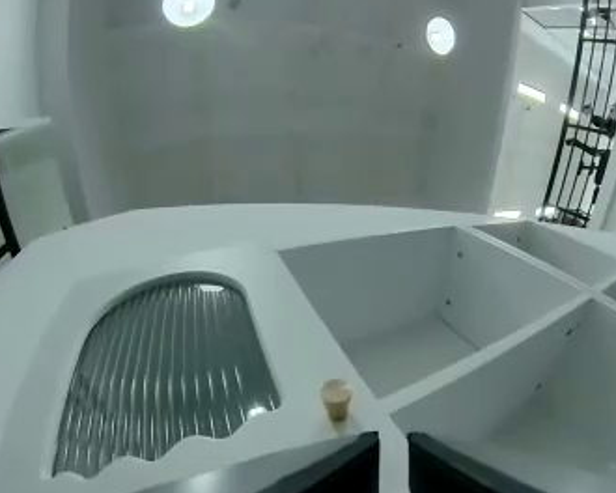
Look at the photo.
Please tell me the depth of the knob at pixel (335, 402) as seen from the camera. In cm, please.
Roughly 15.5 cm from the viewpoint.
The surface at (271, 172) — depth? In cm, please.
About 454.3 cm.
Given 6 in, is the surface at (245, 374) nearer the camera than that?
No
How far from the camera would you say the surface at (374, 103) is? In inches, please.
Maybe 173.4 in.
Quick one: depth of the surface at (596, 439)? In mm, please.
Approximately 236 mm.
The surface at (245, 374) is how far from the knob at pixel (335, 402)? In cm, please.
Somewhere around 8.9 cm.
